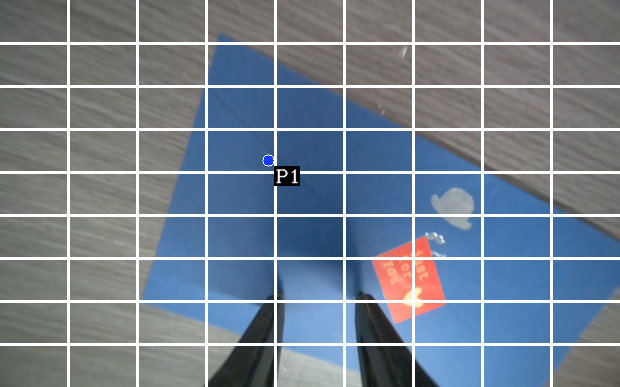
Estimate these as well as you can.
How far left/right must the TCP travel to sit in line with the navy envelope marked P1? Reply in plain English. Close to 0.018m to the left.
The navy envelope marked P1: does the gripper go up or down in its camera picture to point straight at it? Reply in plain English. Head up to aim at the navy envelope marked P1.
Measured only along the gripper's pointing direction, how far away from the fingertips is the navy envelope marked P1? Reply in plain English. Something like 0.020m.
